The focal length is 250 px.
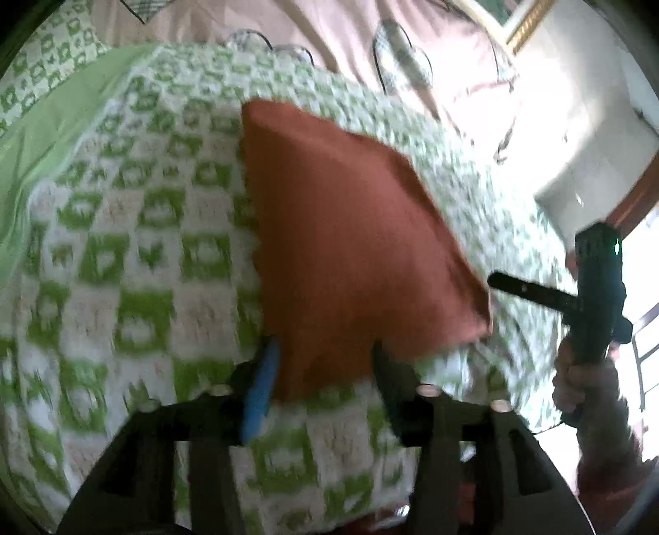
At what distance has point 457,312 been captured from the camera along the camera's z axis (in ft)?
0.707

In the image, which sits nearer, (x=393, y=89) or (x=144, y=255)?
(x=144, y=255)

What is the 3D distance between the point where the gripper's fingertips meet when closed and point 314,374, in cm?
2.2

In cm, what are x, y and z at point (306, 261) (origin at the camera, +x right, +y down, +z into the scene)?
(-1.1, -1.0, 16.0)

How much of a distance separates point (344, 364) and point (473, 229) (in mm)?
351

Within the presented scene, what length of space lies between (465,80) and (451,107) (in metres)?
0.111

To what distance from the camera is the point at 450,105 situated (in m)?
0.531

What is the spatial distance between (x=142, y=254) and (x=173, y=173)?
0.304 ft

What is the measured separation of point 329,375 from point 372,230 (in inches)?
4.70

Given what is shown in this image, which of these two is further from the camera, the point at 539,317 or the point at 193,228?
the point at 539,317

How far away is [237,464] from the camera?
0.107 metres

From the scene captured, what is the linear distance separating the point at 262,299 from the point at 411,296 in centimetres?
11.4

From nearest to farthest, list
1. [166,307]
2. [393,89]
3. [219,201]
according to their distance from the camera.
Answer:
[166,307]
[219,201]
[393,89]

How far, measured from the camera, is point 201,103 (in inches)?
10.00

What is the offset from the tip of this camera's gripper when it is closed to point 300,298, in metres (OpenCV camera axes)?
(-0.014, -0.022, 0.017)

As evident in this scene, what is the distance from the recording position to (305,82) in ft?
1.233

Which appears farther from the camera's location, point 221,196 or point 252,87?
point 252,87

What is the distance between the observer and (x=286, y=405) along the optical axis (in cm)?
13.6

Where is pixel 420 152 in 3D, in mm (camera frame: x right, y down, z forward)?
(192, -248, 440)

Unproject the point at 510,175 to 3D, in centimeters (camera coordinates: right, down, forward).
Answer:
(72.1, -39.5, 73.4)

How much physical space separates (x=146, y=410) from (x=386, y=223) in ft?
0.712

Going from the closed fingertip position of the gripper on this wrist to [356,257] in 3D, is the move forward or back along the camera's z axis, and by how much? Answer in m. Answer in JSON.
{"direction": "forward", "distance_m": 0.050}

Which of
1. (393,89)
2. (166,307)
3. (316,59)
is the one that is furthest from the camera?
(393,89)

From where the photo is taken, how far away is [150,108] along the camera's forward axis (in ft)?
0.698

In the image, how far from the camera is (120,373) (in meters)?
0.103

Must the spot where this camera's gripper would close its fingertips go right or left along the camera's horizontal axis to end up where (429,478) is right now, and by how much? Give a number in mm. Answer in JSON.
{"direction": "right", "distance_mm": 25}

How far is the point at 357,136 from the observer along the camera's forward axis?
29.9 centimetres
